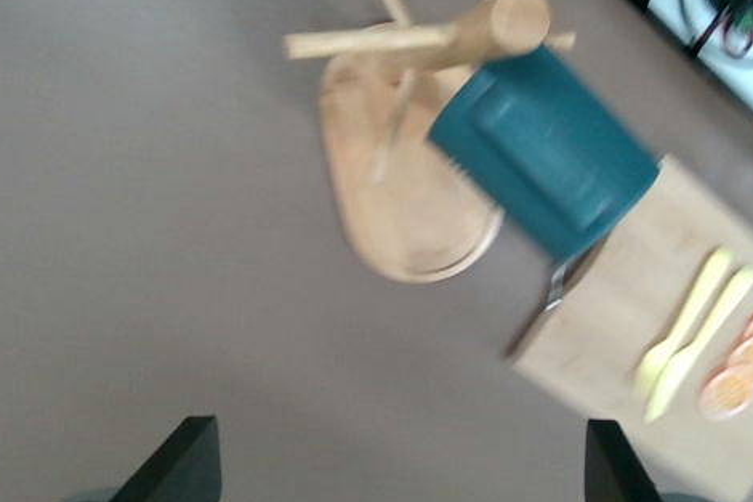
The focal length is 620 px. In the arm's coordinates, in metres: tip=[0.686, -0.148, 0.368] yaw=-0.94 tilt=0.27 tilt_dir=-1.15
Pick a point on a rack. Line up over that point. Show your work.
Rack: at (406, 206)
Where the gripper would land: (313, 235)
Error right in the image ≈ 0.078 m
Error up in the image ≈ 0.022 m
Image right, in the arm's axes = (cos(yaw), sin(yaw)) = (cos(-0.94), sin(-0.94)) = (0.590, -0.808)
Image up, in the arm's axes = (-sin(yaw), cos(yaw)) = (0.808, 0.590)
Move = error right · image right + error up · image up = 0.078 · (0.590, -0.808) + 0.022 · (0.808, 0.590) = (0.064, -0.050) m
Goal = tip + move = (0.686, -0.148) + (0.064, -0.050) = (0.750, -0.198) m
Distance to move = √(0.064² + (-0.050)²) = 0.081 m
Lined up to begin with (within 0.02 m)? 0.081 ≥ 0.02, so no
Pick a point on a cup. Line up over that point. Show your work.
Cup: at (548, 149)
Where the gripper would land: (313, 235)
Error right in the image ≈ 0.094 m
Error up in the image ≈ 0.075 m
Image right, in the arm's axes = (cos(yaw), sin(yaw)) = (cos(-0.94), sin(-0.94)) = (0.590, -0.808)
Image up, in the arm's axes = (-sin(yaw), cos(yaw)) = (0.808, 0.590)
Move = error right · image right + error up · image up = 0.094 · (0.590, -0.808) + 0.075 · (0.808, 0.590) = (0.116, -0.032) m
Goal = tip + move = (0.686, -0.148) + (0.116, -0.032) = (0.802, -0.180) m
Distance to move = √(0.116² + (-0.032)²) = 0.120 m
Lined up to begin with (within 0.02 m)? 0.120 ≥ 0.02, so no
